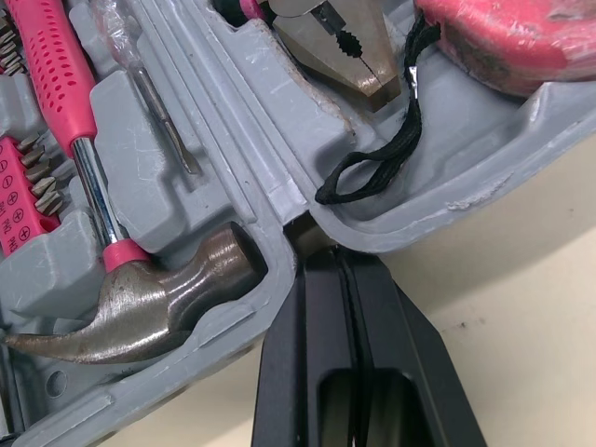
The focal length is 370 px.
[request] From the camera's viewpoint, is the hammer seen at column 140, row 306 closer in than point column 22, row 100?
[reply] yep
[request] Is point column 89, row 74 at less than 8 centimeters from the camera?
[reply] nope
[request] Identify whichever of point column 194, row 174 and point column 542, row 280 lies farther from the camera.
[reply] point column 194, row 174
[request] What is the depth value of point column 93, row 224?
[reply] approx. 11.3 centimeters
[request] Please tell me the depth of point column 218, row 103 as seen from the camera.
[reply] approx. 10.5 centimeters
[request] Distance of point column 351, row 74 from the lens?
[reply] approx. 9.4 centimeters
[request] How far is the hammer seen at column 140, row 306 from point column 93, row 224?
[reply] approx. 3.5 centimeters
